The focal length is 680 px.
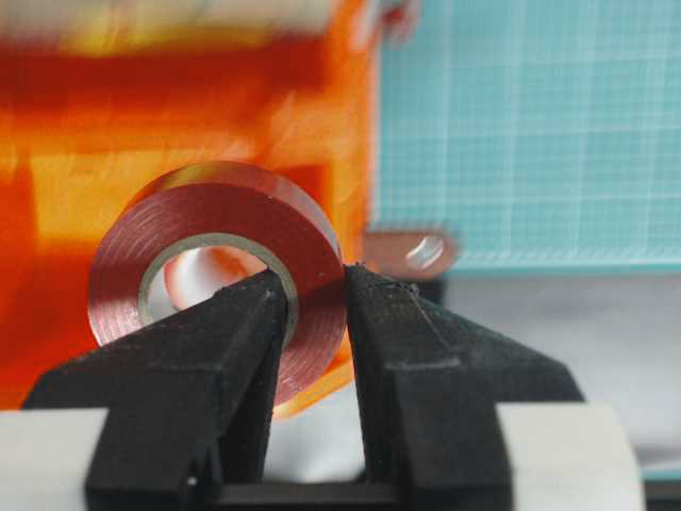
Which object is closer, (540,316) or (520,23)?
(540,316)

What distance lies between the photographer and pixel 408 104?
52.0cm

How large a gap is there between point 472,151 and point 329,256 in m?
0.413

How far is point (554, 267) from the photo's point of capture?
0.536 m

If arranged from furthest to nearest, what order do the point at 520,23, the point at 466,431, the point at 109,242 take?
the point at 520,23 → the point at 109,242 → the point at 466,431

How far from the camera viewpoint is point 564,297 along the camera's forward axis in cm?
55.3

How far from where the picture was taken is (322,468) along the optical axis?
0.568 meters

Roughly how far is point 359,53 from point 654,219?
1.096 feet

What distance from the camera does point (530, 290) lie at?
54.5 cm

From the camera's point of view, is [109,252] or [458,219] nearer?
[109,252]

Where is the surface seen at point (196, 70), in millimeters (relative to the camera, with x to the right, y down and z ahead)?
(-51, -76, 285)

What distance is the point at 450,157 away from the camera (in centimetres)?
52.4

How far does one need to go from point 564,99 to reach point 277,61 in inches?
11.74

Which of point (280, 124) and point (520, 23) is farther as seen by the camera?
point (520, 23)

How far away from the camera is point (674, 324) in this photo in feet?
1.828

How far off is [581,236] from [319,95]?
1.078 feet

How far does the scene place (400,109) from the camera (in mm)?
522

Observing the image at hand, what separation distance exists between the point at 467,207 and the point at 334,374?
288mm

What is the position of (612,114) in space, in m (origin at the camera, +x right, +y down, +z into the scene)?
(0.213, -0.102, 0.498)

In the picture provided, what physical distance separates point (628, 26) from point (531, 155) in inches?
4.34

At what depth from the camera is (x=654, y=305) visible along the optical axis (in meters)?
0.554

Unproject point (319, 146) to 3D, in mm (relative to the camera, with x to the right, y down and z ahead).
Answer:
(0, -42, 268)

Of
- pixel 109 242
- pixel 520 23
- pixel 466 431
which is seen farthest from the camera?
pixel 520 23
